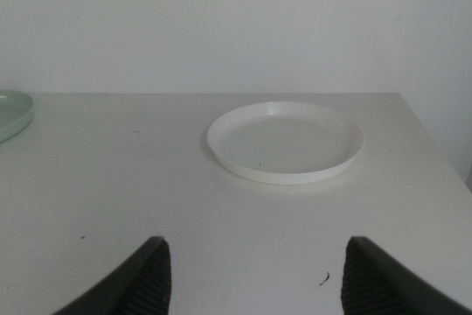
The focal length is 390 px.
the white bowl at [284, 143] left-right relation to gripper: right
